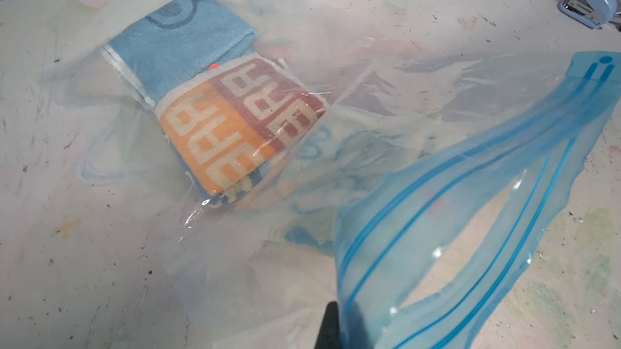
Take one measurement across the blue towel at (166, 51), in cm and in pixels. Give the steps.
Actual size ≈ 14.4 cm
Edge pixels: (124, 77), (232, 13)
Size in the image = √((232 - 124)² + (77 - 13)²) = 126 px
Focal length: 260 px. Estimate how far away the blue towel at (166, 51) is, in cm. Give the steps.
Distance from the camera = focal length × actual size / size in the image = 260 × 14.4 / 126 = 29.7 cm
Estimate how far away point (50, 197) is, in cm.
25.9
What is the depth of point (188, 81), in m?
0.29
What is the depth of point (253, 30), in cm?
33.7
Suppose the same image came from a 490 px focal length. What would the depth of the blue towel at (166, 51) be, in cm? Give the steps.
Distance from the camera = focal length × actual size / size in the image = 490 × 14.4 / 126 = 56.0 cm
